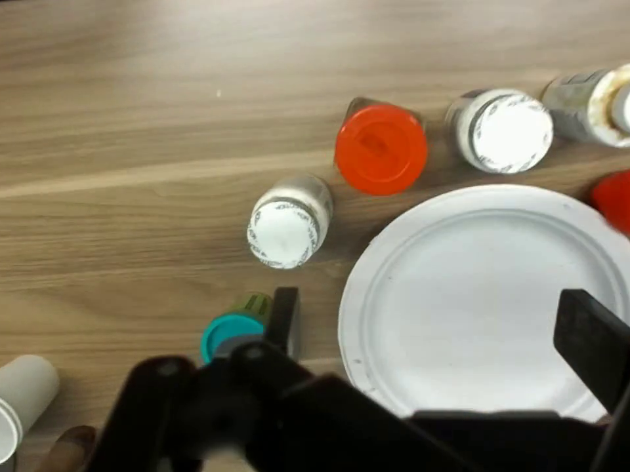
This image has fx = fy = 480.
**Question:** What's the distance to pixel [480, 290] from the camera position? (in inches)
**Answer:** 13.7

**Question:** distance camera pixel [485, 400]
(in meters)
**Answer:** 0.372

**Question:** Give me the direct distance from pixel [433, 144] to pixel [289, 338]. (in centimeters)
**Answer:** 23.5

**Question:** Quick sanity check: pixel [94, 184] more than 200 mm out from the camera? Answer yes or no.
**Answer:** yes

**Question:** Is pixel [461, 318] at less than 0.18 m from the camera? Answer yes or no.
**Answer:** no

